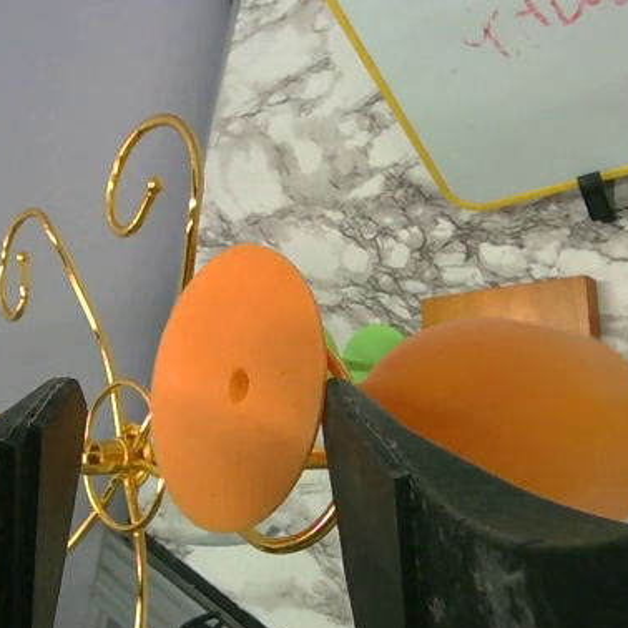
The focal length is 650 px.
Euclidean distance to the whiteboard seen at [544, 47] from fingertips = 0.336 m
